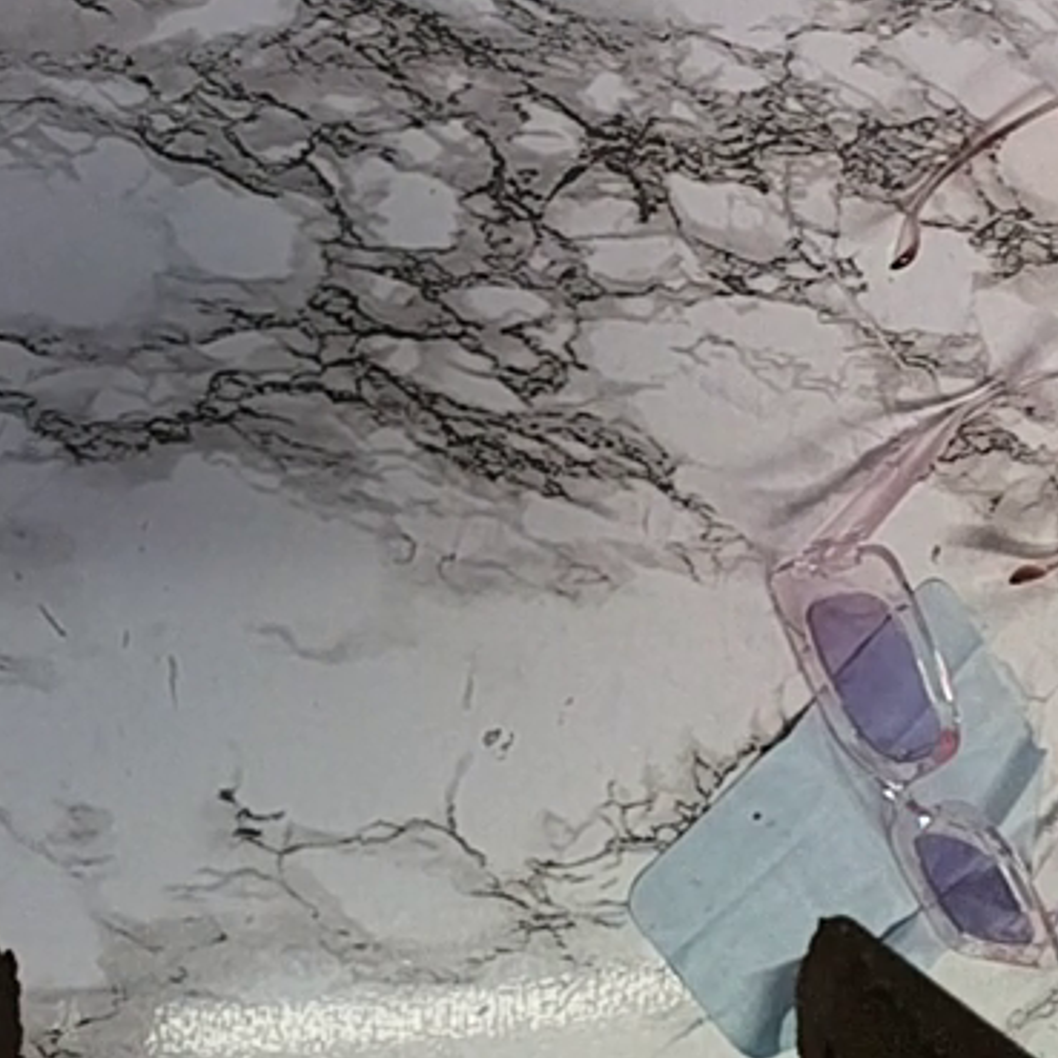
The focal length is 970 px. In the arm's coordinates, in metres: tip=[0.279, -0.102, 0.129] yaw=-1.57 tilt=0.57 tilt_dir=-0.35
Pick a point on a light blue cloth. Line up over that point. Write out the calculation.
Light blue cloth: pixel (789, 852)
Going straight down, the gripper lands at: (292, 775)
Offset right in the image ≈ 0.133 m
Offset up in the image ≈ -0.033 m
Image right, in the arm's axes = (cos(yaw), sin(yaw)) = (cos(-1.57), sin(-1.57)) = (0.001, -1.000)
Image up, in the arm's axes = (-sin(yaw), cos(yaw)) = (1.000, 0.001)
Move = offset right · image right + offset up · image up = 0.133 · (0.001, -1.000) + (-0.033) · (1.000, 0.001) = (-0.033, -0.133) m
New position = tip + move = (0.279, -0.102) + (-0.033, -0.133) = (0.246, -0.235) m
Length of the move = √((-0.033)² + (-0.133)²) = 0.137 m
Lined up before the move (within 0.02 m)? 0.137 ≥ 0.02, so no
